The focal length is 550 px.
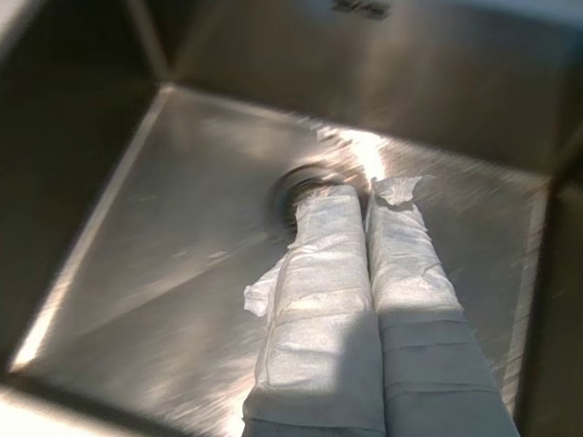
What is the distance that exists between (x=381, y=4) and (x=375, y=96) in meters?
0.12

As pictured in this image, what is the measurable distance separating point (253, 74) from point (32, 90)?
0.777ft

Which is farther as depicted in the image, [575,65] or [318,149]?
[318,149]

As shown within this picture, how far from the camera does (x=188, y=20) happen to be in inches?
23.18

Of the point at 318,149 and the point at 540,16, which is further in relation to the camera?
the point at 318,149

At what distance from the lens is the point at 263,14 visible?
54.6 centimetres

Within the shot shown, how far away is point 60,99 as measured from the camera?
52.4 centimetres

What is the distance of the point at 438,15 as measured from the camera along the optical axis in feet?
1.58

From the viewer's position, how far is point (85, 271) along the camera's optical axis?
0.60m

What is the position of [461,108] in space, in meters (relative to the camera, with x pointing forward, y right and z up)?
(0.566, 0.176, 0.113)

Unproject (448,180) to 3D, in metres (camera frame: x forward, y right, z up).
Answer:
(0.624, 0.180, 0.043)

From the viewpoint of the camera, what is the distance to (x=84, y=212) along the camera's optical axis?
609 millimetres

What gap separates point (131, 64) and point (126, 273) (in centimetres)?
23.4

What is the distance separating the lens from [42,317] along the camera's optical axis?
56.8cm

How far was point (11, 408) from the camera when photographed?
1.029ft

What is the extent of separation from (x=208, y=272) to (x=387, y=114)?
0.26m

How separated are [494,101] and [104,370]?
18.53 inches

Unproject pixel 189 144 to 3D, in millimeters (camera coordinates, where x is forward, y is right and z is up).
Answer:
(668, -122, 88)

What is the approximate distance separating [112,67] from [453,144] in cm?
38.2

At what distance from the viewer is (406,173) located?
0.63 m
